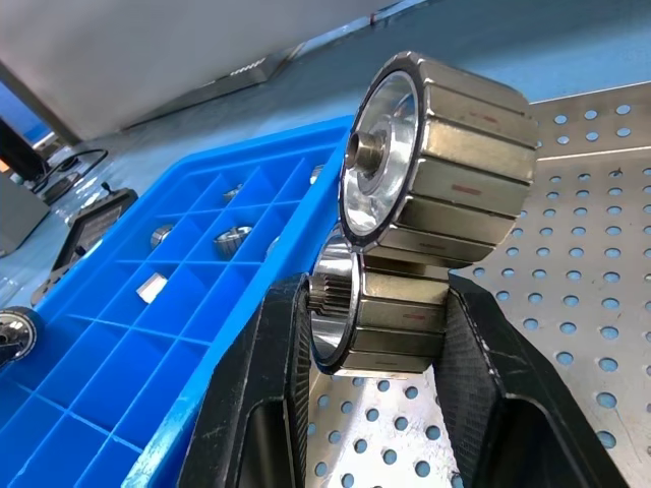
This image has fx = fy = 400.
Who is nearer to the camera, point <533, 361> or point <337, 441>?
point <533, 361>

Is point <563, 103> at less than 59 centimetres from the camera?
yep

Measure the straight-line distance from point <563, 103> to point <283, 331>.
24.7 centimetres

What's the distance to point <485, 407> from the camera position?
6.4 centimetres

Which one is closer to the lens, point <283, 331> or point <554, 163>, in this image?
point <283, 331>

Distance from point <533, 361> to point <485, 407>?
1.1 centimetres

